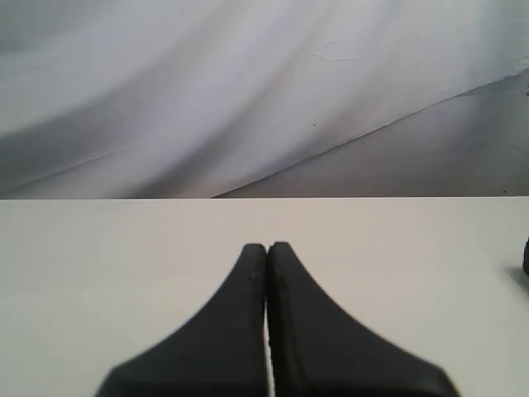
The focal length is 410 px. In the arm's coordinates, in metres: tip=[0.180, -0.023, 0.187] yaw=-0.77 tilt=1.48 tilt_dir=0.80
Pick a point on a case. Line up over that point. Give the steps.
Case: pixel (526, 255)
Spot straight below the gripper: below the image
Error right in the image ≈ 0.288 m
Error up in the image ≈ 0.272 m
Image right, in the arm's axes = (cos(yaw), sin(yaw)) = (cos(-0.77), sin(-0.77)) = (0.718, -0.696)
Image up, in the arm's axes = (-sin(yaw), cos(yaw)) = (0.696, 0.718)
Move = error right × image right + error up × image up = 0.288 × (0.718, -0.696) + 0.272 × (0.696, 0.718) = (0.396, -0.005) m
Target = tip + move = (0.180, -0.023) + (0.396, -0.005) = (0.576, -0.028) m
Length of the move = √(0.396² + (-0.005)²) = 0.396 m
Lined up before moving (within 0.02 m)? 0.396 ≥ 0.02, so no
